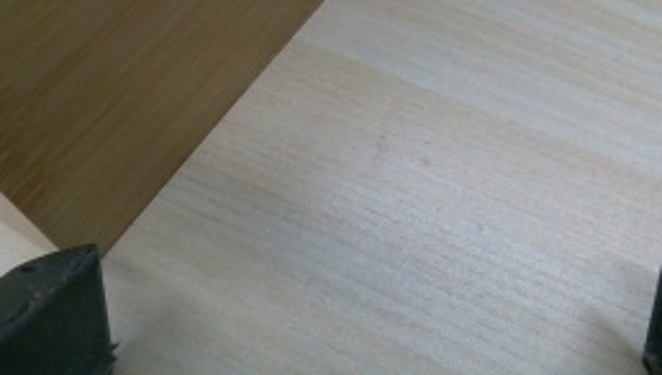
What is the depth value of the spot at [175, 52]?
9.8 cm

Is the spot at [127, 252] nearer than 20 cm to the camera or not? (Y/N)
Y

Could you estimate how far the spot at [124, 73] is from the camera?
8.9 cm

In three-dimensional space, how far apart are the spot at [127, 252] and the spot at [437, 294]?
5.9 cm

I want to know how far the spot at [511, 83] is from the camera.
12.8 cm

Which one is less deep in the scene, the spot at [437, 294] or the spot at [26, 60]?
the spot at [26, 60]

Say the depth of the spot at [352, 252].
10.6 cm

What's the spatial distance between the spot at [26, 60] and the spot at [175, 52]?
3.0 cm

